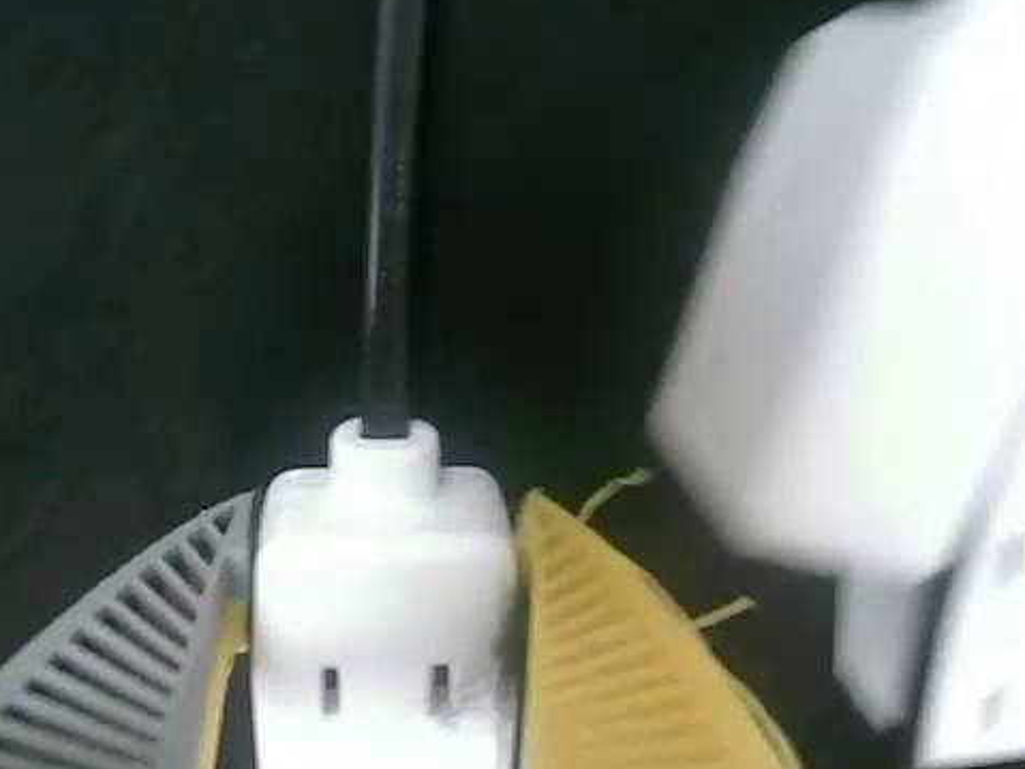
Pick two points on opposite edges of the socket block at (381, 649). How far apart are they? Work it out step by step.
Real size ≈ 2.8 cm
Opposite edges: (253, 649), (503, 649)
Size in the image = 503 - 253 = 250 px
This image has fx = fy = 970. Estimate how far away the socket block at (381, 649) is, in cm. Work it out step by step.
Depth = focal length × real size / size in the image = 970 × 2.8 / 250 = 10.9 cm
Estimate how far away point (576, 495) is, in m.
0.12
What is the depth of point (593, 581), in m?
0.11
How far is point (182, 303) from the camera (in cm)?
11.2
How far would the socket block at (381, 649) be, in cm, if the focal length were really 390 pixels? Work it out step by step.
Depth = focal length × real size / size in the image = 390 × 2.8 / 250 = 4.4 cm
